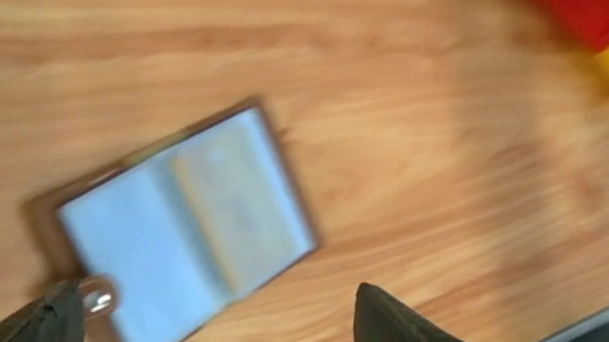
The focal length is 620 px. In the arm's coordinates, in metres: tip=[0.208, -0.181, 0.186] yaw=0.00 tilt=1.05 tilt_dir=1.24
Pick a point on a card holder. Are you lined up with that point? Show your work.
Card holder: at (180, 223)
Going straight down, the gripper lands at: (39, 276)
Error right in the picture ≈ 0.072 m
Error up in the picture ≈ 0.029 m
Picture right, in the arm's axes = (cos(yaw), sin(yaw)) = (cos(0.00), sin(0.00)) = (1.000, 0.000)
Picture up, in the arm's axes = (-sin(yaw), cos(yaw)) = (0.000, 1.000)
Move = error right × picture right + error up × picture up = 0.072 × (1.000, 0.000) + 0.029 × (0.000, 1.000) = (0.072, 0.029) m
Goal = tip + move = (0.208, -0.181) + (0.072, 0.029) = (0.280, -0.152) m
Distance to move = √(0.072² + 0.029²) = 0.078 m
Lined up (within 0.02 m)? 0.078 ≥ 0.02, so no
